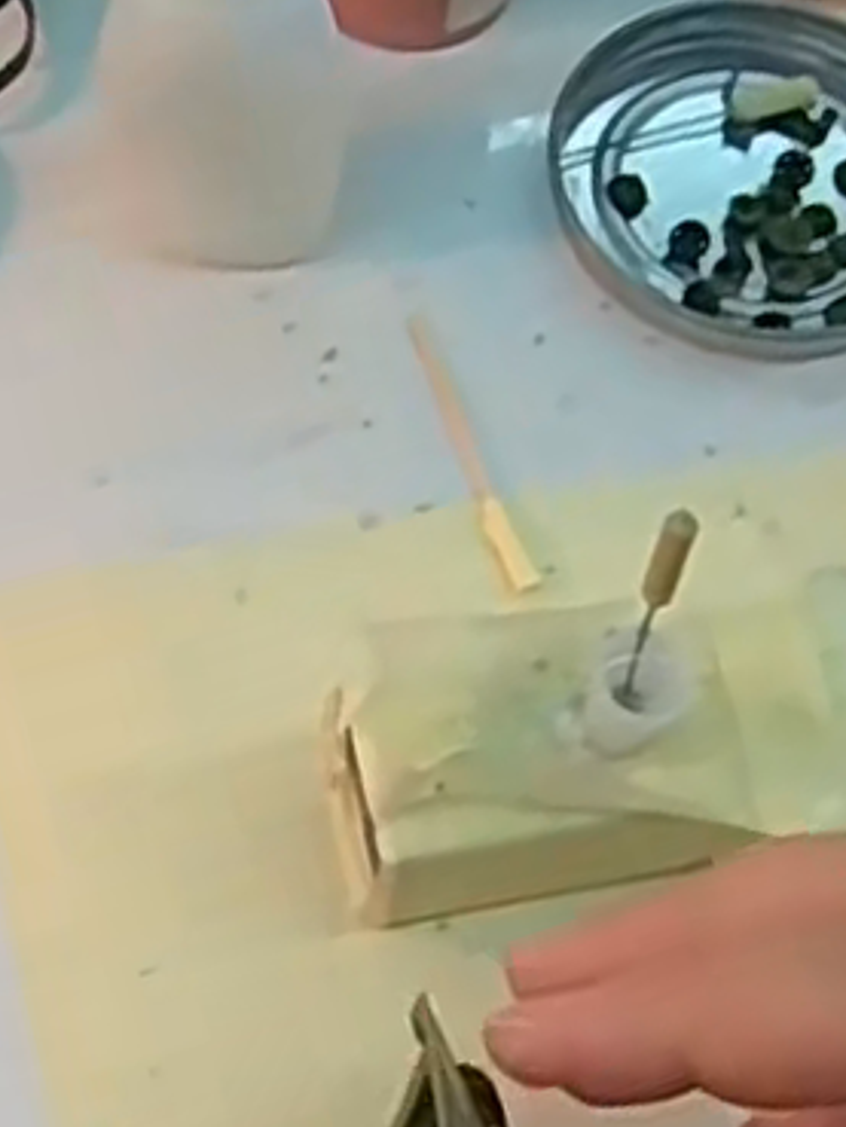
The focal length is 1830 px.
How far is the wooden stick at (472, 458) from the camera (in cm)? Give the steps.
Edges: (407, 320), (528, 593)
Actual size ~ 5.3 cm
Size in pixels = sqrt((528 - 407)**2 + (593 - 320)**2) = 299 px
Distance = focal length * actual size / size in pixels = 1830 * 5.3 / 299 = 32.4 cm
